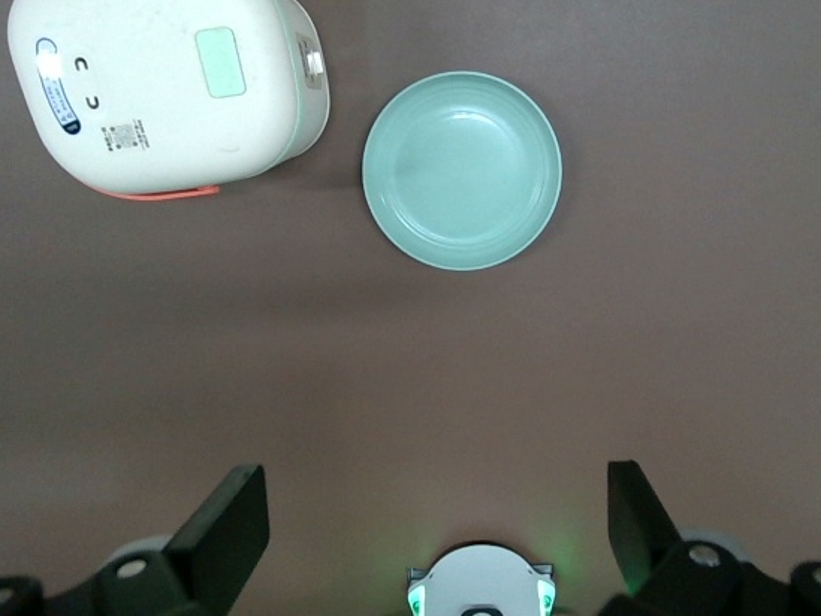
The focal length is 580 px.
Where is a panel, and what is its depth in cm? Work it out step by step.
Location: (219, 60)
Opposite edges: (213, 28), (228, 95)
Size in the image = sqrt((228 - 213)^2 + (95 - 28)^2) = 69 px
True size: about 4.4 cm
Distance = focal length * true size / size in the image = 580 * 4.4 / 69 = 37.0 cm
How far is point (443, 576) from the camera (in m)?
0.705
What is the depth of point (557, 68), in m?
0.570
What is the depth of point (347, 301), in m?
0.631
